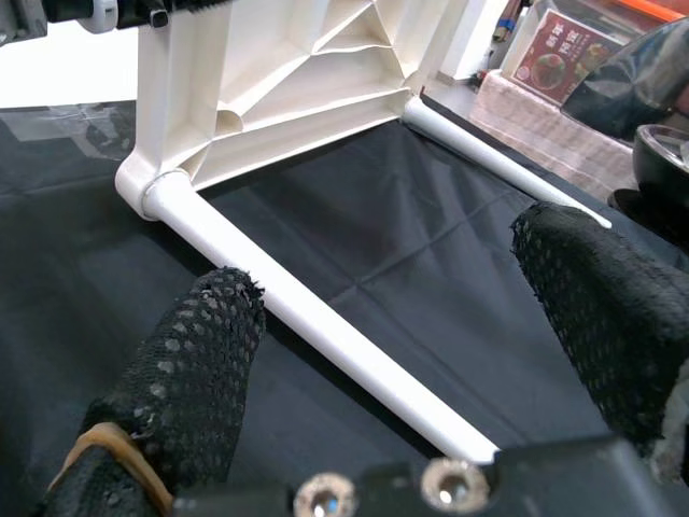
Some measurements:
[request] Find which of the spot at pixel (297, 301) and the spot at pixel (466, 289) lies farther from the camera.
[reply] the spot at pixel (466, 289)
[request] Compute the depth of the spot at pixel (504, 446) in camera coordinates. Give it in mm. A rough figure will do. Spell it out.
[reply] two hundred ninety-eight millimetres
[request] Between the spot at pixel (23, 121) and the spot at pixel (155, 349), which is further from where the shot was taken?
[reply] the spot at pixel (23, 121)
[request] How far does the camera sit from the spot at pixel (451, 316) (mm)? A rough figure will do. Spell it out.
[reply] three hundred eighty-six millimetres
[request] The spot at pixel (299, 357) from the spot at pixel (504, 446), distance (mm)? A rough figure will do. Spell it out.
[reply] one hundred fifty-four millimetres
[request] What is the depth value of the spot at pixel (299, 357) (mm)? A rough figure will do. Spell it out.
[reply] three hundred two millimetres
[request] The spot at pixel (297, 301) to the spot at pixel (466, 289), how far (mm)? A rough figure will do. Spell it out.
[reply] one hundred ninety-six millimetres
[request] How much is the distance from the spot at pixel (155, 349) to the spot at pixel (23, 121) (mm)? A rough figure will do. Spell it out.
[reply] four hundred sixty-three millimetres
